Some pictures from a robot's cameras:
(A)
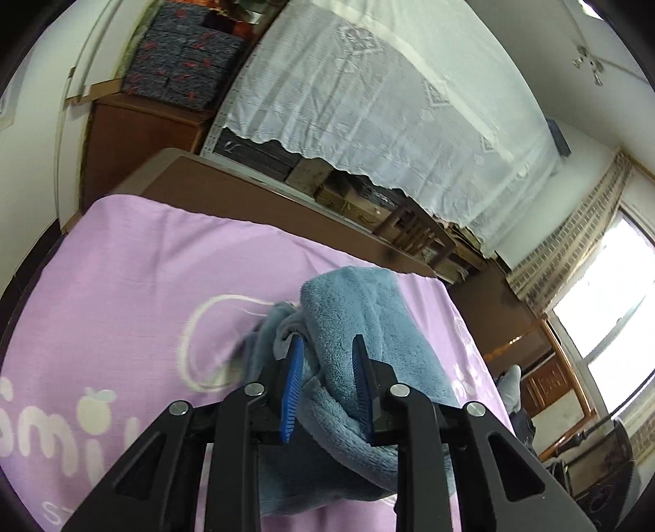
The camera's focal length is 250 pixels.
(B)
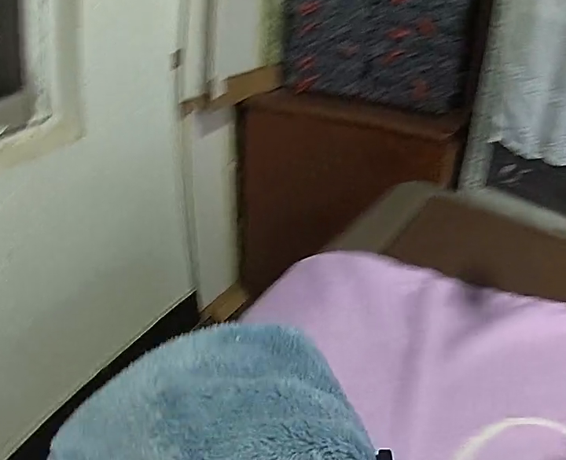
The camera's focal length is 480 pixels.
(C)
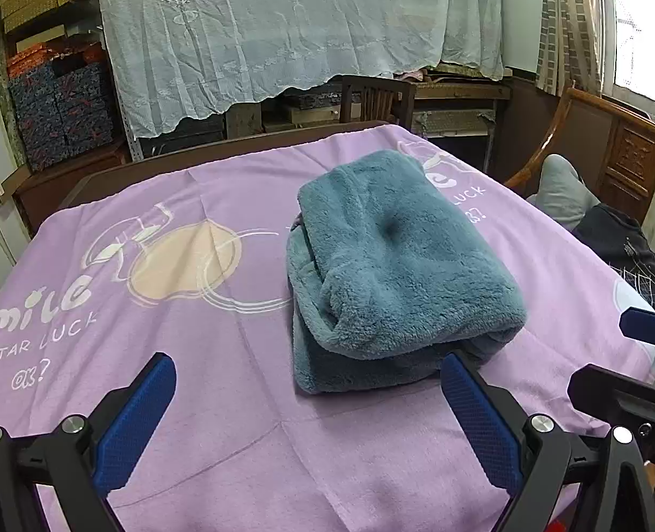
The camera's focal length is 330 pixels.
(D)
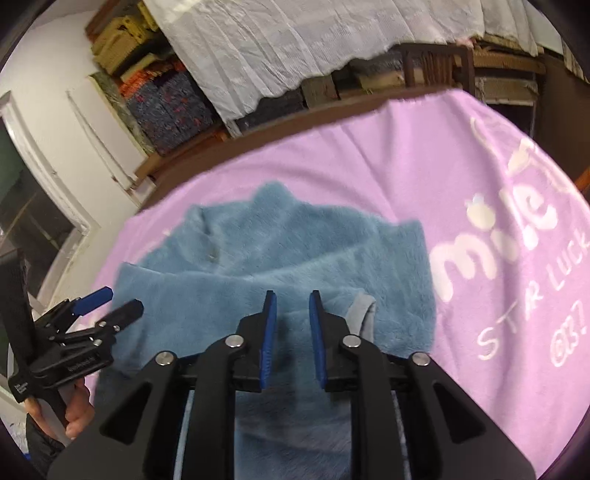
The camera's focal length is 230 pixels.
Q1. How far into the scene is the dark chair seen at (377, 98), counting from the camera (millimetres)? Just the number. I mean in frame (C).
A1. 1097

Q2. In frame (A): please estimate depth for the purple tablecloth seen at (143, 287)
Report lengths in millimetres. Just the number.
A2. 212

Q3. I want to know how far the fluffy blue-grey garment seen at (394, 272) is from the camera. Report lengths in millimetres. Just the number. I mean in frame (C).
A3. 221

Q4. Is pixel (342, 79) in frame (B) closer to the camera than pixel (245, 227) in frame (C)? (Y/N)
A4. N

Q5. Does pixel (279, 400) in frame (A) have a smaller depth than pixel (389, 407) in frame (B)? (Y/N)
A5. Y

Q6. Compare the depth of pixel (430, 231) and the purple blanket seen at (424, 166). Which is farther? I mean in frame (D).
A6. purple blanket seen at (424, 166)

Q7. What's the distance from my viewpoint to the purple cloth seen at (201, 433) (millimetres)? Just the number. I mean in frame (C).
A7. 204

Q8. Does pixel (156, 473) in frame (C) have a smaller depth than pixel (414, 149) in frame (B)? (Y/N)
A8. Y

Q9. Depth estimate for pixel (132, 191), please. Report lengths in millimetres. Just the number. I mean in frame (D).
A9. 1125

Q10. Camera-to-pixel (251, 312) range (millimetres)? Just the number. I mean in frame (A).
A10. 281

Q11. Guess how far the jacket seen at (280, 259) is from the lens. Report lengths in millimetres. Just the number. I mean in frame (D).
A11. 192

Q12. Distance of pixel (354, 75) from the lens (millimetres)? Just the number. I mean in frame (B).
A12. 1289

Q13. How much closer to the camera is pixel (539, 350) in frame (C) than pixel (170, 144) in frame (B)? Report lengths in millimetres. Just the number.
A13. 951

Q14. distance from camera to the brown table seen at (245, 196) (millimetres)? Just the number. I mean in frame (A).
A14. 452

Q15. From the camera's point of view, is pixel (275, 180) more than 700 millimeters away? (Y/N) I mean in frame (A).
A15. Y

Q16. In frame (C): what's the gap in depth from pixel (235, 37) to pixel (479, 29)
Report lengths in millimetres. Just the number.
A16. 161

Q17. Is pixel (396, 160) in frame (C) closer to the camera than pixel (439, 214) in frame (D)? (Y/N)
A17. N

